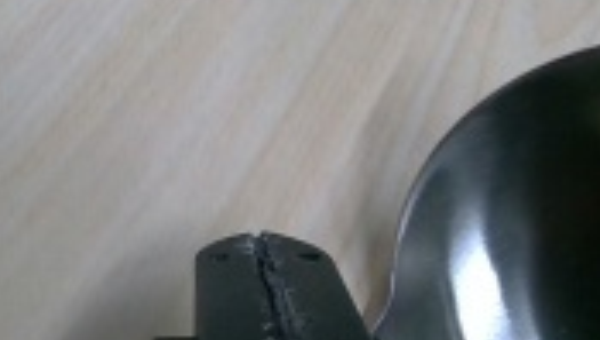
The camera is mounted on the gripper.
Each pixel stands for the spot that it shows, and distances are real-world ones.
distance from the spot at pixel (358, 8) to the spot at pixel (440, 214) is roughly 57 mm
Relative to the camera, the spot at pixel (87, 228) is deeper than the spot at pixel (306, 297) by 31 mm.
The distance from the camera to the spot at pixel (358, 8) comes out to 157 mm.
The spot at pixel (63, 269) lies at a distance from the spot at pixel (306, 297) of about 47 mm.
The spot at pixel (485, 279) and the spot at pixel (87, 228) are 64 mm apart.
